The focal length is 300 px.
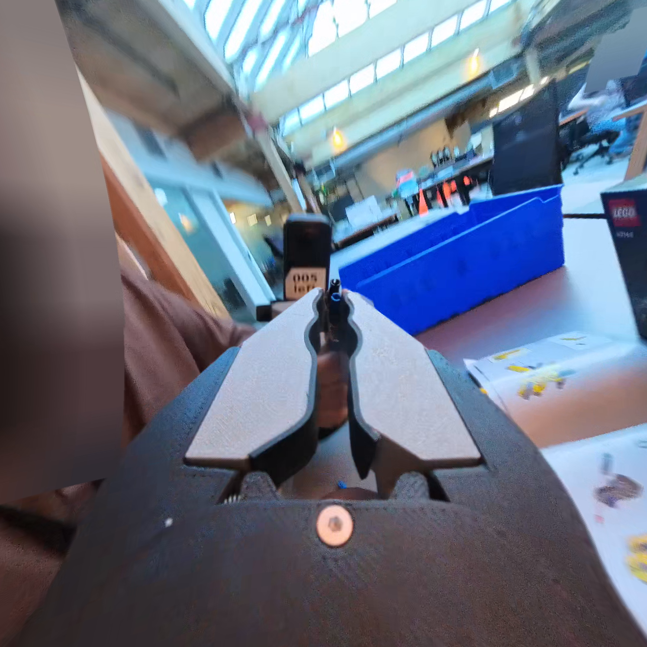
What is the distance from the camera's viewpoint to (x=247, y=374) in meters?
0.09

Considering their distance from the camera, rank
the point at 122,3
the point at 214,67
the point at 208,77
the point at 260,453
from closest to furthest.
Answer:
the point at 260,453
the point at 122,3
the point at 214,67
the point at 208,77

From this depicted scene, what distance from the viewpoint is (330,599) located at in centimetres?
4.2

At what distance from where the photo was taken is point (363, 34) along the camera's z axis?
4.20 meters

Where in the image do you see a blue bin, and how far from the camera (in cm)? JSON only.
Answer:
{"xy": [459, 256], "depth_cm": 36.8}

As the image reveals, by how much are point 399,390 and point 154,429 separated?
0.06 meters

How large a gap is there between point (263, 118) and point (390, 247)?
5.09m

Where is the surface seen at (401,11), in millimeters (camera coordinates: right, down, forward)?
(1092, -4334, 4078)

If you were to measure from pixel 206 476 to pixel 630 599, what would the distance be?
0.18 meters

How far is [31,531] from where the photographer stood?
0.20 meters

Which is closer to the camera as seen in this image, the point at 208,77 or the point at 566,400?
the point at 566,400

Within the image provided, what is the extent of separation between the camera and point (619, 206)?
19.0 centimetres

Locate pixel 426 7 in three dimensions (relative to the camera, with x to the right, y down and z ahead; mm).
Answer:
(1433, -4360, 4036)

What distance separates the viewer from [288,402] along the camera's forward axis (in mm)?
78

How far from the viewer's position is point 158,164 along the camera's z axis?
3769 millimetres

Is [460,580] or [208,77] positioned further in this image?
[208,77]

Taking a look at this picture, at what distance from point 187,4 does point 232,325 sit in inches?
196.33

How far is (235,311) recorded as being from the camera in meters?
4.81
